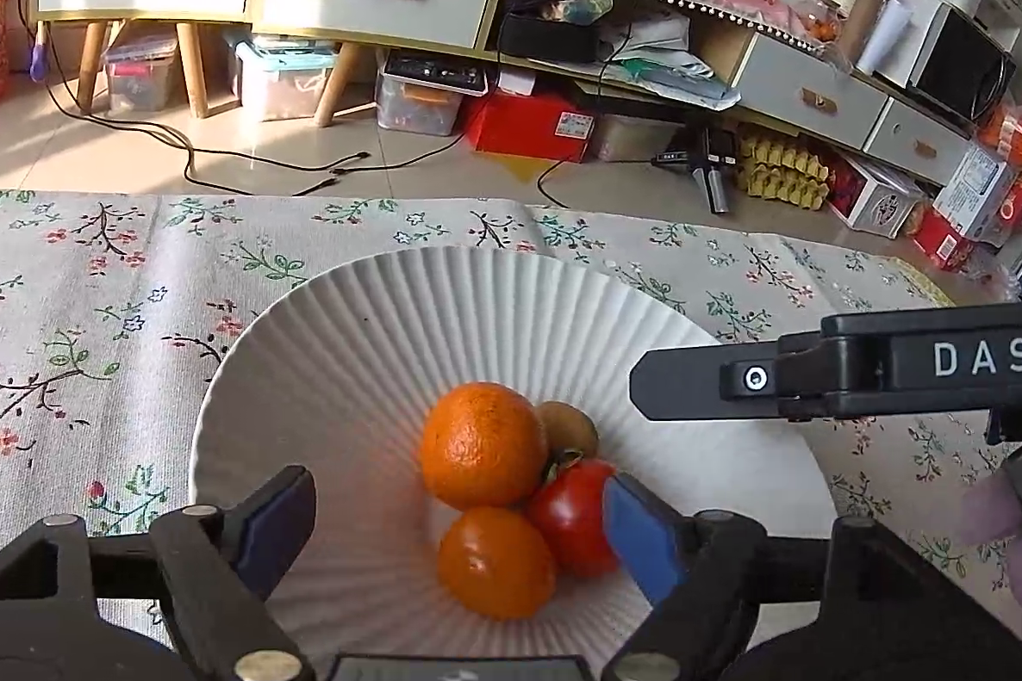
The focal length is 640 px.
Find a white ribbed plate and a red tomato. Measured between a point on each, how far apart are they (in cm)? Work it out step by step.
White ribbed plate: pixel (332, 384), depth ≈ 17.3 cm
Red tomato: pixel (566, 508), depth ≈ 15.4 cm
Offset in the image plane ≈ 6.8 cm
Depth offset = 17.3 - 15.4 = 1.9 cm
Straight-line distance = √(offset in the image plane² + depth offset²) = √(6.8² + 1.9²) = 7.1 cm
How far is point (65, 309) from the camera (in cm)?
19.3
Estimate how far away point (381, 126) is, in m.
0.964
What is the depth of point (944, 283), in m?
1.227
